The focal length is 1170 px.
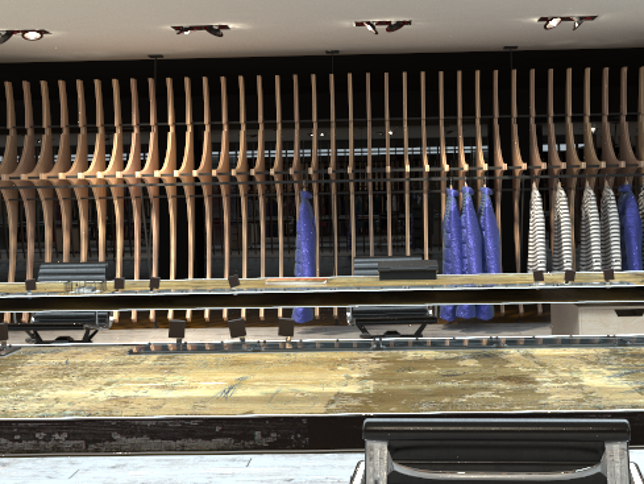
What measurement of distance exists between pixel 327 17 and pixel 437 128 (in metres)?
8.90

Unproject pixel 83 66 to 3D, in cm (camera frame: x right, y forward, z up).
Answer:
(-286, 1400, 211)

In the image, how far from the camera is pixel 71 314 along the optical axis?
26.4 feet

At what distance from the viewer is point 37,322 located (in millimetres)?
8049

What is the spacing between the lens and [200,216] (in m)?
18.7

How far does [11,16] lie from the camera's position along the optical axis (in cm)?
939

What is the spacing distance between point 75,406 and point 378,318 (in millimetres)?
4560

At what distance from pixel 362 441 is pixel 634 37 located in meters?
9.35

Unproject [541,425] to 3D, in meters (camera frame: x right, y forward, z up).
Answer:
(0.39, 2.07, -0.32)

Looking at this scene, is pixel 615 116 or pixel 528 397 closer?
pixel 528 397

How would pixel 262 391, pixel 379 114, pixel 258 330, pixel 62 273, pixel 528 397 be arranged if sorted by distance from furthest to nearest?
1. pixel 379 114
2. pixel 258 330
3. pixel 62 273
4. pixel 262 391
5. pixel 528 397

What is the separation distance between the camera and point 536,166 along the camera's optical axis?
11.0 metres

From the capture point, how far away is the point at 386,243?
18566mm

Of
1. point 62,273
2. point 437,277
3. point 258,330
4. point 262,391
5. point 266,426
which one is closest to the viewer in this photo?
point 266,426

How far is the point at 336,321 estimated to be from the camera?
462 inches

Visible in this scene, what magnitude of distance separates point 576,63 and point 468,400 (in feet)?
40.4

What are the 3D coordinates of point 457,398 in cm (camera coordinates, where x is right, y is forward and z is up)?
(35, 299, -40)

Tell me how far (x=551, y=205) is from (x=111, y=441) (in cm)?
936

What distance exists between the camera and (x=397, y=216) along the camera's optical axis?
1854cm

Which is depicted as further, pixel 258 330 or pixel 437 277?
pixel 258 330

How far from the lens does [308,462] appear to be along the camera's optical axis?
566cm

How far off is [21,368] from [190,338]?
7143 mm

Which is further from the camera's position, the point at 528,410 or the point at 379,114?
the point at 379,114
